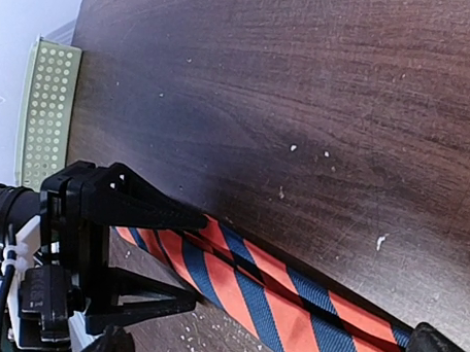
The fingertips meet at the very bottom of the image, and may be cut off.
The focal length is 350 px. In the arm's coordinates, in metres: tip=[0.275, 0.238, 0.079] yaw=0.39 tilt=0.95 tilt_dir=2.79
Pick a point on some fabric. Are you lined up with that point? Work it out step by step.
Fabric: at (344, 347)
Going straight down, the gripper lands at: (381, 302)
Error right in the image ~ -0.013 m
Error up in the image ~ -0.021 m
Image right, in the arm's axes = (cos(yaw), sin(yaw)) = (cos(0.39), sin(0.39)) = (0.925, 0.380)
Image up, in the arm's axes = (-sin(yaw), cos(yaw)) = (-0.380, 0.925)
Move = error right * image right + error up * image up = -0.013 * (0.925, 0.380) + (-0.021) * (-0.380, 0.925) = (-0.004, -0.024) m
Target = tip + move = (0.275, 0.238) + (-0.004, -0.024) = (0.271, 0.214) m
Length of the move = sqrt((-0.004)**2 + (-0.024)**2) = 0.024 m
Lined up (within 0.02 m)? 0.024 >= 0.02, so no
